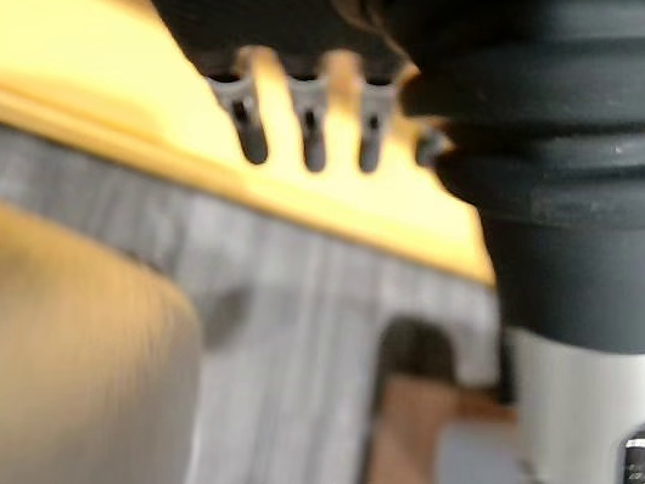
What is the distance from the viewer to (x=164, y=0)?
71 mm

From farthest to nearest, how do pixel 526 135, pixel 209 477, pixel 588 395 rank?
pixel 209 477 → pixel 588 395 → pixel 526 135

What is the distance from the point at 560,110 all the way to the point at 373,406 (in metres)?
0.630

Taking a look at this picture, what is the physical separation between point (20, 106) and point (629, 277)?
1.591 ft

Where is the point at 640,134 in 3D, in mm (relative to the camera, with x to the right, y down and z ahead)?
(59, -20, 67)

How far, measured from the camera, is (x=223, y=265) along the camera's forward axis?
0.545 metres

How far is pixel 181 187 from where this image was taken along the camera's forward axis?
540 millimetres

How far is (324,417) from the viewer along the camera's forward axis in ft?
1.906

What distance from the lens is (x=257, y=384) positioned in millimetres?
540

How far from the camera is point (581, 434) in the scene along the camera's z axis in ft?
0.372

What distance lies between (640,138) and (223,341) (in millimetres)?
527

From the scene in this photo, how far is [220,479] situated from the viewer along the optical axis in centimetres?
49.8

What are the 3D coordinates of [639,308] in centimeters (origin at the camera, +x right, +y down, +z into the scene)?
(7.4, 1.6, 8.5)

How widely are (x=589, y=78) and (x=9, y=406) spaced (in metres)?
0.134

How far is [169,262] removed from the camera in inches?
20.21

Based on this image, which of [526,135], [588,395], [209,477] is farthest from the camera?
[209,477]

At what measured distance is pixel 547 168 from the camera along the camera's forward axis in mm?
74

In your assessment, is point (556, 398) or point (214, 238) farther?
point (214, 238)

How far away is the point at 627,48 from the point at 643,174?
0.024 meters

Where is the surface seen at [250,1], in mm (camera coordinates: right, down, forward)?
(-14, -47, 72)

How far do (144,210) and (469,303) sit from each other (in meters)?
0.632

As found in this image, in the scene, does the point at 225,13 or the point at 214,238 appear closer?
the point at 225,13

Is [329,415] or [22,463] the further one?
[329,415]
